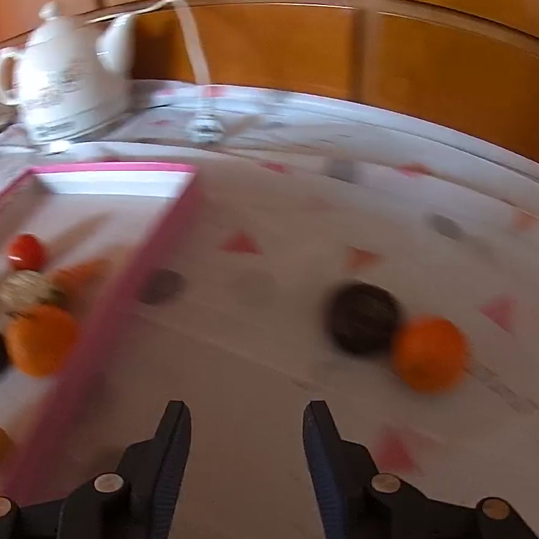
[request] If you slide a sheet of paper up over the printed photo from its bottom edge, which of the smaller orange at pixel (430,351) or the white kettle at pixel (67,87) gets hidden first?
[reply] the smaller orange
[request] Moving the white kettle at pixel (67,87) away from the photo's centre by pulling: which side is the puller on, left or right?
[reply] left
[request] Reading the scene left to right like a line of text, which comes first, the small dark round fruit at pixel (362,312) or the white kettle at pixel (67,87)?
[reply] the white kettle
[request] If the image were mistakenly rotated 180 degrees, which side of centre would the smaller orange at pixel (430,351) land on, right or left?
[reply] left
